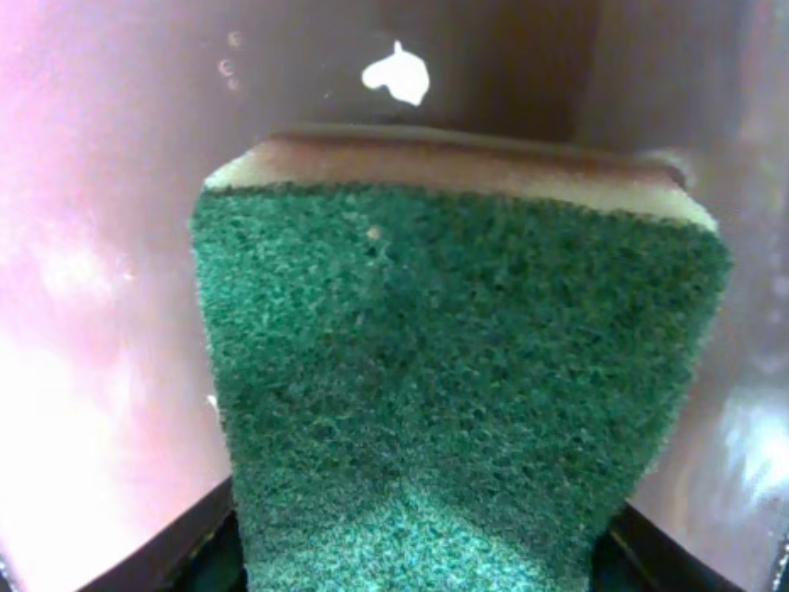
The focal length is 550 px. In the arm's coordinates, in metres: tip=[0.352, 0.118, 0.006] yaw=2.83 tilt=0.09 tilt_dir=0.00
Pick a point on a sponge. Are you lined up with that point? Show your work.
Sponge: pixel (463, 285)
Going straight down, the gripper lands at: (415, 447)
Error right in the picture ≈ 0.006 m
Error up in the picture ≈ 0.048 m
Picture right, in the arm's axes = (cos(yaw), sin(yaw)) = (cos(2.83), sin(2.83)) = (-0.952, 0.307)
Picture up, in the arm's axes = (-sin(yaw), cos(yaw)) = (-0.307, -0.952)
Move = error right × picture right + error up × picture up = 0.006 × (-0.952, 0.307) + 0.048 × (-0.307, -0.952) = (-0.020, -0.044) m
Goal = tip + move = (0.352, 0.118) + (-0.020, -0.044) = (0.332, 0.074) m
Distance to move = √((-0.020)² + (-0.044)²) = 0.048 m
Lined up (within 0.02 m)? 0.048 ≥ 0.02, so no
